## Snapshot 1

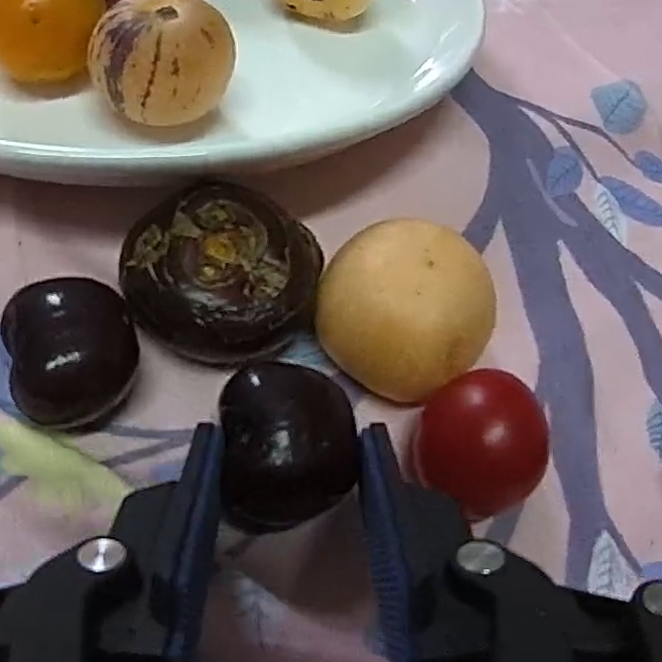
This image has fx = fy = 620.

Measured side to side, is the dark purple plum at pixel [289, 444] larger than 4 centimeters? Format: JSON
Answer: {"result": false}
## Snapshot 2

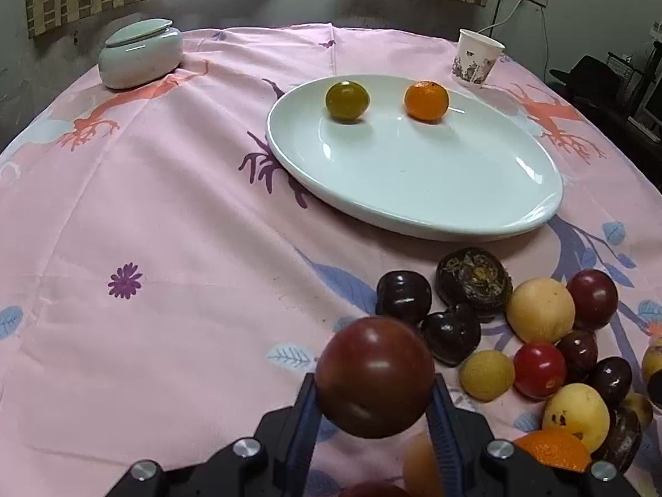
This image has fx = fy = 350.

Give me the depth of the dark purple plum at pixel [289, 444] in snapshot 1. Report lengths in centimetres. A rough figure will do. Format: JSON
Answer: {"result_cm": 11}
